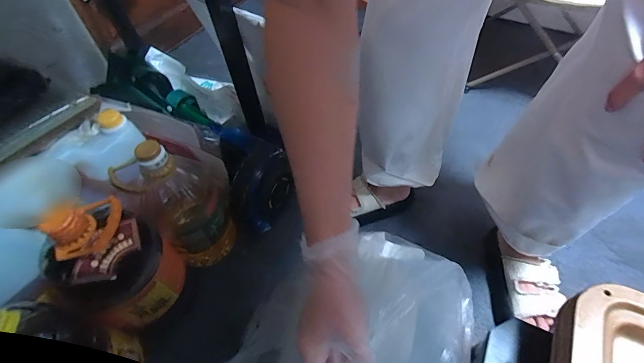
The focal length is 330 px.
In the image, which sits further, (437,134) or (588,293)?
(437,134)

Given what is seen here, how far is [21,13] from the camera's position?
781 mm

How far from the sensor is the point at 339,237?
285 millimetres

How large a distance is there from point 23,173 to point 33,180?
0.062 feet

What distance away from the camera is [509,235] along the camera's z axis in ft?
2.100

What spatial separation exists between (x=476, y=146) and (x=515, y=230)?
453 millimetres

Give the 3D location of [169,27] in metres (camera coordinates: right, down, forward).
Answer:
(-0.639, -0.646, 1.394)

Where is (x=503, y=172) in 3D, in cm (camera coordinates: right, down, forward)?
(35.5, -1.7, 64.9)

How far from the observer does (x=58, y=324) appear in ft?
1.544

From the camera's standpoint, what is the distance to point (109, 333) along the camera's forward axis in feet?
1.817

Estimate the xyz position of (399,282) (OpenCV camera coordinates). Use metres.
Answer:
(0.091, 0.119, 0.390)

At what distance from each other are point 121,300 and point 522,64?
3.824ft

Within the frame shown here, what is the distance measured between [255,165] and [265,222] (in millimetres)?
170

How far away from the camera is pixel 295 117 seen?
0.267 metres

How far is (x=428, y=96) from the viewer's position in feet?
1.852

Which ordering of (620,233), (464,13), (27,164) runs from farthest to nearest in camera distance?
(620,233)
(27,164)
(464,13)

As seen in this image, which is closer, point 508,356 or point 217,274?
point 508,356

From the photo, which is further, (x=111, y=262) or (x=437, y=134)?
(x=437, y=134)

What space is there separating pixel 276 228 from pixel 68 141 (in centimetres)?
50.7

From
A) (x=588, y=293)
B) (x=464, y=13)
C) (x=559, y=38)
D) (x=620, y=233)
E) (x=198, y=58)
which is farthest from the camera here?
(x=198, y=58)

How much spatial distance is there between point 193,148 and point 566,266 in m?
0.885

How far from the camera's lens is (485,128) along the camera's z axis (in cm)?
101.7

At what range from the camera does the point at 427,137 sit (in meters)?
0.660
